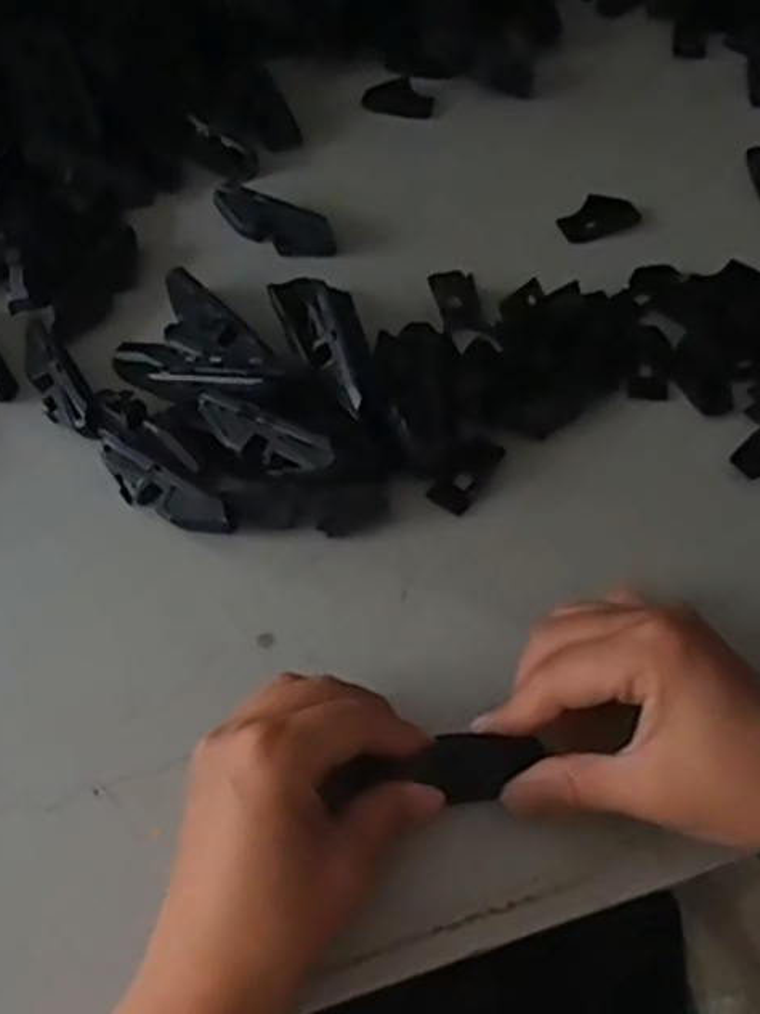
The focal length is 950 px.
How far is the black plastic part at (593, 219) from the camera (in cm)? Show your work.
Edge pixels: (558, 228), (633, 204)
Real span ~ 4.1 cm
Span in pixels = sqrt((633 - 558)**2 + (228 - 204)**2) = 79 px
Depth = focal length * real span / span in pixels = 950 * 4.1 / 79 = 49.3 cm
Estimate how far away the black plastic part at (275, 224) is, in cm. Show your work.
Edge pixels: (213, 203), (337, 248)
Real span ~ 7.0 cm
Span in pixels = sqrt((337 - 213)**2 + (248 - 203)**2) = 132 px
Depth = focal length * real span / span in pixels = 950 * 7.0 / 132 = 50.4 cm
